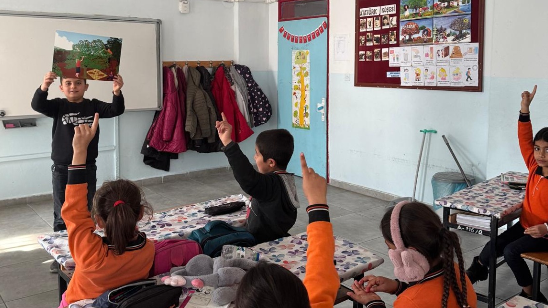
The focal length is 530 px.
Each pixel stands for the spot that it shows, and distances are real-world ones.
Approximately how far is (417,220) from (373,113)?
3.88 m

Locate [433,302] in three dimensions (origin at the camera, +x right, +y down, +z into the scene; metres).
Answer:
(0.50, 0.47, 1.66)

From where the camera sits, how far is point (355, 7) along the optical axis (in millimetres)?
5482

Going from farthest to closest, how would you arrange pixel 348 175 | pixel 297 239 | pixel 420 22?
pixel 348 175 → pixel 420 22 → pixel 297 239

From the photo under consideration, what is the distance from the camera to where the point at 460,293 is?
5.45ft

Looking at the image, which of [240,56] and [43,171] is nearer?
[43,171]

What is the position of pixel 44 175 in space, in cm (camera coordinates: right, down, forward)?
(-238, 22, 548)

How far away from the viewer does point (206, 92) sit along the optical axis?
621cm

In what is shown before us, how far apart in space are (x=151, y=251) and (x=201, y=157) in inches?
185

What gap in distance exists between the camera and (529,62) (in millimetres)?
3928

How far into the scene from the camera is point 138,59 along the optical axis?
579cm

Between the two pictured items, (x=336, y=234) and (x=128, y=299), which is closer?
(x=128, y=299)

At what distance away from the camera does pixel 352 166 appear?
5.82 m

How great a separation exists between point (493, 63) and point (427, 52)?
780mm

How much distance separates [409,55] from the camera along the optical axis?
4974 millimetres

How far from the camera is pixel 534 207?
9.37ft

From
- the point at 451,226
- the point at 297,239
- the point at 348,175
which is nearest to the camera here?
the point at 297,239

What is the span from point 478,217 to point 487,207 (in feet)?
0.63

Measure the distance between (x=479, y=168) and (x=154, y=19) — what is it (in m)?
3.74

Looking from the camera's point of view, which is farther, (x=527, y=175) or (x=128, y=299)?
(x=527, y=175)

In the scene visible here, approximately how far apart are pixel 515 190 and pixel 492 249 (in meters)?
0.54

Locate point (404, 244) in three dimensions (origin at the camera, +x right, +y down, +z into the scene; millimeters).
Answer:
(419, 291, 1695)

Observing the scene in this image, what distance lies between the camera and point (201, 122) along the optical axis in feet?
20.1
